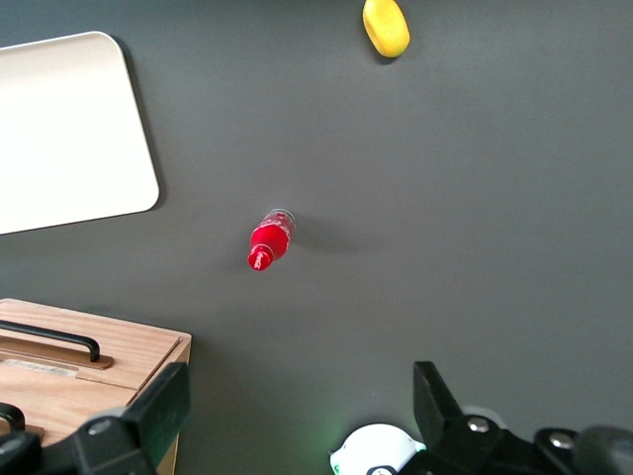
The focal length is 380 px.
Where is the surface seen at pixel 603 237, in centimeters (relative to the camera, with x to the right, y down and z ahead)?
(46.7, -0.2, 62.3)

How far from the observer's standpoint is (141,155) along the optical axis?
0.588 meters

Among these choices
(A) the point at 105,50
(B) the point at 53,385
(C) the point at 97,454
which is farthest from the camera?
(A) the point at 105,50

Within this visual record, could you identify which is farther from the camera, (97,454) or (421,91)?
(421,91)

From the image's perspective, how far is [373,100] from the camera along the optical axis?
0.569 metres

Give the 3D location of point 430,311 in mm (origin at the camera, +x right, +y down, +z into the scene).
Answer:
(190, 127, 661)

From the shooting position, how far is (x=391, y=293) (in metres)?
0.651

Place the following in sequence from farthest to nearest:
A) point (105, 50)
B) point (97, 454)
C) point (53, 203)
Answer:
point (53, 203), point (105, 50), point (97, 454)

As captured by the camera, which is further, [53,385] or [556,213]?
[556,213]

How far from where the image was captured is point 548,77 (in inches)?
21.91

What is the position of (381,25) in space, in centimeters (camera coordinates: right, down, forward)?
(8.1, -28.5, 50.6)

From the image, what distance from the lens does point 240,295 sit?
0.653m

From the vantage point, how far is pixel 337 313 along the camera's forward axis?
66.1cm

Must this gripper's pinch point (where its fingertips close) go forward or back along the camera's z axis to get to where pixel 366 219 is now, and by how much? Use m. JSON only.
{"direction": "forward", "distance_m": 0.462}

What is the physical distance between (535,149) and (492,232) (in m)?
0.142

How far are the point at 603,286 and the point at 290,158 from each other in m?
0.573

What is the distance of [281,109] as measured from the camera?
1.878ft

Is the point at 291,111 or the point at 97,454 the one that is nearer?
the point at 97,454

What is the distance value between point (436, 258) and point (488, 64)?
0.304 metres

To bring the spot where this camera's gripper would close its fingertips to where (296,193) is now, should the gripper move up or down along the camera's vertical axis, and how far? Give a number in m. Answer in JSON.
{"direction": "up", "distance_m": 0.124}

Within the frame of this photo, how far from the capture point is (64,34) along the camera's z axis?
1.792ft

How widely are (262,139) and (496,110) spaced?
0.356 meters

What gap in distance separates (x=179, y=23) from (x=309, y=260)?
1.322 ft

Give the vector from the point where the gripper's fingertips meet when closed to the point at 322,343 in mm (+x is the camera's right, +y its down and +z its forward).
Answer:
(13, 135, 522)

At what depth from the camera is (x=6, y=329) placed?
21.51 inches

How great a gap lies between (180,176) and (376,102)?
324 millimetres

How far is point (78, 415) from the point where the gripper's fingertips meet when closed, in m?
0.462
